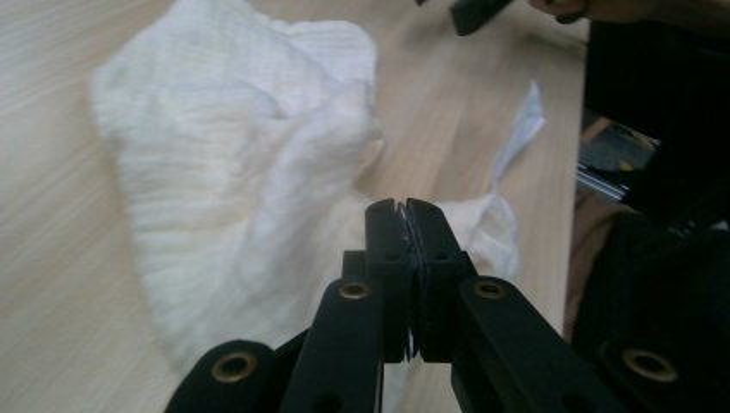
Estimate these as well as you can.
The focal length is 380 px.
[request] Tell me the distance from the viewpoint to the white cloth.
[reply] 17.6 cm
